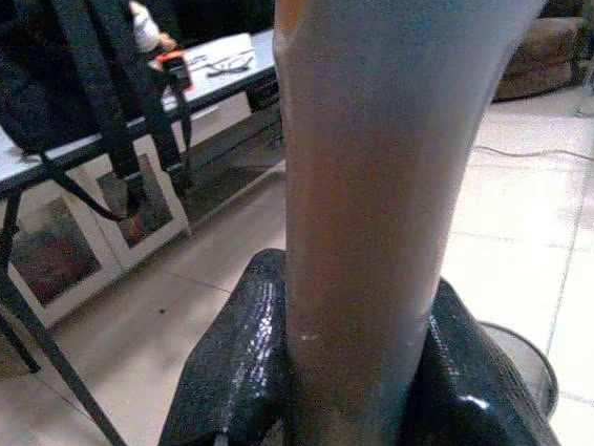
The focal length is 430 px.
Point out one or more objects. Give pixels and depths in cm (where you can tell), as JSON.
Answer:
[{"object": "pale handle", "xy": [381, 168]}, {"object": "folding counter", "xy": [88, 152], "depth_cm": 68.3}]

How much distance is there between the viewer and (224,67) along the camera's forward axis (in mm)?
1037

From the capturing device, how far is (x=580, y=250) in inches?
43.50

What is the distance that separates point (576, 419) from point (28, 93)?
1.07 metres

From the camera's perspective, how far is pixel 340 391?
0.06 metres

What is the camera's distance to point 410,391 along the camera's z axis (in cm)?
6.0

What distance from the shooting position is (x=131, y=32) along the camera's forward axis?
0.66 metres

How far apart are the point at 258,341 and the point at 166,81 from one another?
32.58 inches

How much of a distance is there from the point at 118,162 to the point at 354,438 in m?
0.65

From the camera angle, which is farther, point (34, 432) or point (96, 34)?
point (34, 432)

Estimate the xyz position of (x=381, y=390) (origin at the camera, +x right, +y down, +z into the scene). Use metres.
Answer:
(0.012, 0.024, 0.059)

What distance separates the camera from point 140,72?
64.9cm

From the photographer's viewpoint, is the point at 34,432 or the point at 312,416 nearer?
the point at 312,416

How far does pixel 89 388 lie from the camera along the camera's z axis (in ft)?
3.58

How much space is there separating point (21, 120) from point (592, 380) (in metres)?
1.10

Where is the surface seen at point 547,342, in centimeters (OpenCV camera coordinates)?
(53.6, 25.6, 90.1)

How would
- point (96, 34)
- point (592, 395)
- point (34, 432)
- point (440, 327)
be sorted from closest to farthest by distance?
point (440, 327)
point (96, 34)
point (592, 395)
point (34, 432)

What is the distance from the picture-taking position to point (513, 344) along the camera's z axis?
0.68 metres
